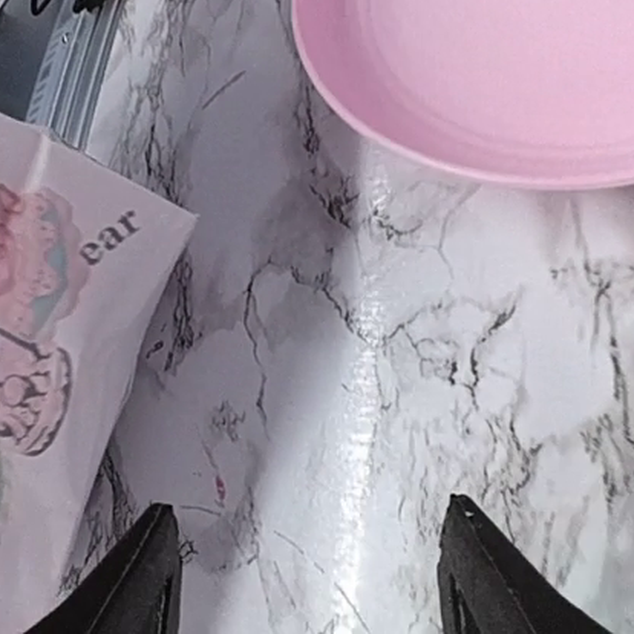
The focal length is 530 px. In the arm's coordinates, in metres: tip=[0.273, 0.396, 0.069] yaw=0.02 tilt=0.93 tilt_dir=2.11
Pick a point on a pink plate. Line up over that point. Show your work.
Pink plate: pixel (529, 43)
Spot straight below the gripper: (428, 491)
Gap right in the image ≈ 0.052 m
Gap up in the image ≈ 0.133 m
Image right, in the arm's axes = (cos(yaw), sin(yaw)) = (cos(0.02), sin(0.02)) = (1.000, 0.020)
Image up, in the arm's axes = (-sin(yaw), cos(yaw)) = (-0.020, 1.000)
Move = gap right × image right + gap up × image up = 0.052 × (1.000, 0.020) + 0.133 × (-0.020, 1.000) = (0.049, 0.134) m
Target = tip + move = (0.273, 0.396) + (0.049, 0.134) = (0.322, 0.530) m
Distance to move = √(0.049² + 0.134²) = 0.143 m
Already lined up (within 0.02 m)? 0.143 ≥ 0.02, so no
